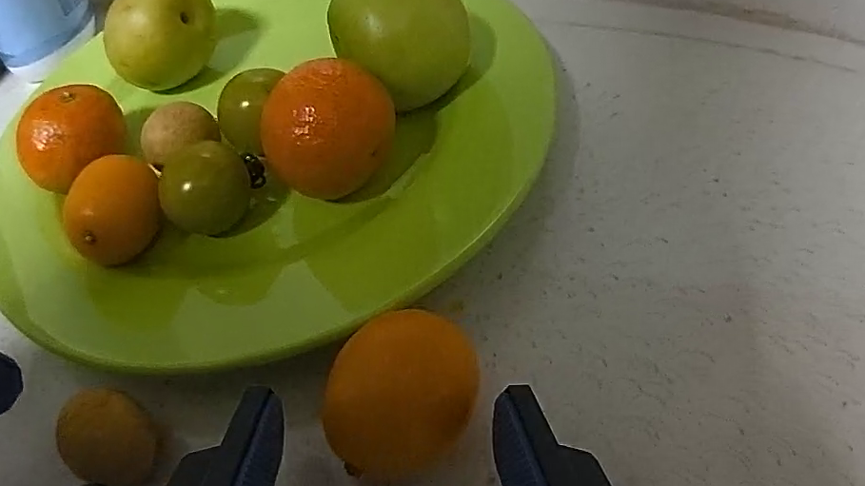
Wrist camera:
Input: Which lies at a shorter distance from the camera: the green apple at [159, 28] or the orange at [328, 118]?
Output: the orange
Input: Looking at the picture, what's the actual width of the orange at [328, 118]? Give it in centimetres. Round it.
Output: 4 centimetres
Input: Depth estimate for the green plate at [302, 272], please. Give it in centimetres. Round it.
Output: 16 centimetres
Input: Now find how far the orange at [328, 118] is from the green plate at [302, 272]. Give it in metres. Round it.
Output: 0.04 metres
